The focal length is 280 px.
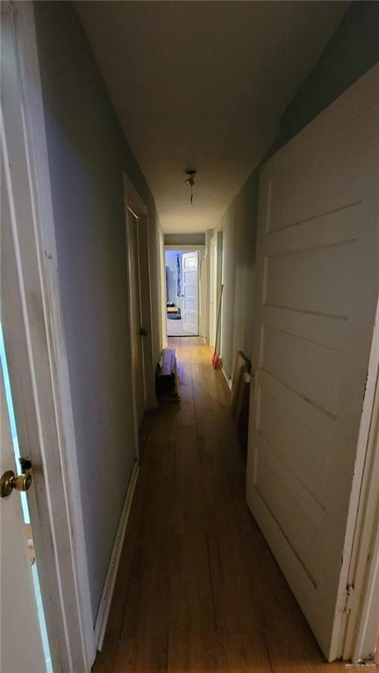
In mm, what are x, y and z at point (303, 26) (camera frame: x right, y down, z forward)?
(420, -1137, 1042)

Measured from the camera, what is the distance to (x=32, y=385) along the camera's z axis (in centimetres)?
76

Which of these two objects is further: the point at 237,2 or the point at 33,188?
the point at 237,2

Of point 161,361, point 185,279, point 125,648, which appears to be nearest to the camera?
point 125,648

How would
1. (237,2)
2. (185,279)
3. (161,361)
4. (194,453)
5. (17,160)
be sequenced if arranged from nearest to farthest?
(17,160) → (237,2) → (194,453) → (161,361) → (185,279)

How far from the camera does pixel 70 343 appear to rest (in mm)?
911

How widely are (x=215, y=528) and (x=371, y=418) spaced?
1.24m

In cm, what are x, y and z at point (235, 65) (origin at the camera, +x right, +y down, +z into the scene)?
(20, -117, 123)

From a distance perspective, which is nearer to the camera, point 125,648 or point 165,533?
point 125,648

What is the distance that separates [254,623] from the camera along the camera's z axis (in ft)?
3.91

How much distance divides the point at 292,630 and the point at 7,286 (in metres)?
1.67

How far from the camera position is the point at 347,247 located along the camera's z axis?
903mm

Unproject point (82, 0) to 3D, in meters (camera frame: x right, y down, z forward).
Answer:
(-0.35, -1.09, 0.92)

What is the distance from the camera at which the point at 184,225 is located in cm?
538

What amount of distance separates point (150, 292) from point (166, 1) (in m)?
2.21

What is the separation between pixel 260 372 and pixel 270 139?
1574mm

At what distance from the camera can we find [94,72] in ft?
3.87

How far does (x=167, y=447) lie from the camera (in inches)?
96.2

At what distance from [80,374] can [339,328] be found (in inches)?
35.6

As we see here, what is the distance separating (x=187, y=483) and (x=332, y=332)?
5.14 ft

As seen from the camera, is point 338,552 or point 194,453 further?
point 194,453

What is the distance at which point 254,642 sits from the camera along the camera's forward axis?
1.13 m

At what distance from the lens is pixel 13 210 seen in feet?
2.24
